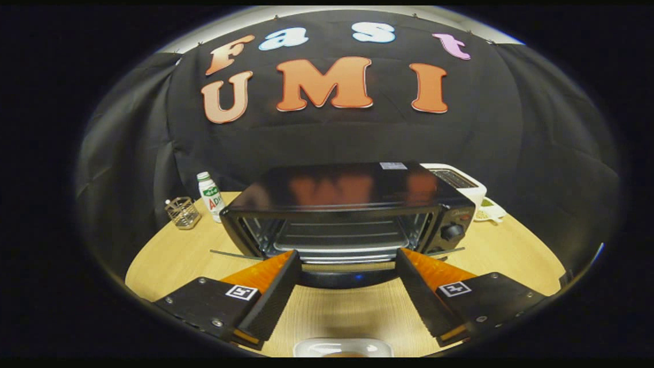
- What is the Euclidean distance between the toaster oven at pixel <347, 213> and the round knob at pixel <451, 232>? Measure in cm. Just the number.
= 14.9
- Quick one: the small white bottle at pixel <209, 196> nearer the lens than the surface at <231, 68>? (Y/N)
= Y.
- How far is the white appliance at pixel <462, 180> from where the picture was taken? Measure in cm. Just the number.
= 37.2
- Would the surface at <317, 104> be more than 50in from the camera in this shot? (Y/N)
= N.
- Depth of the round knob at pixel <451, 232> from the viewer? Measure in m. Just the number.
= 0.208
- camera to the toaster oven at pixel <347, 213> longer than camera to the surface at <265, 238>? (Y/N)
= N.
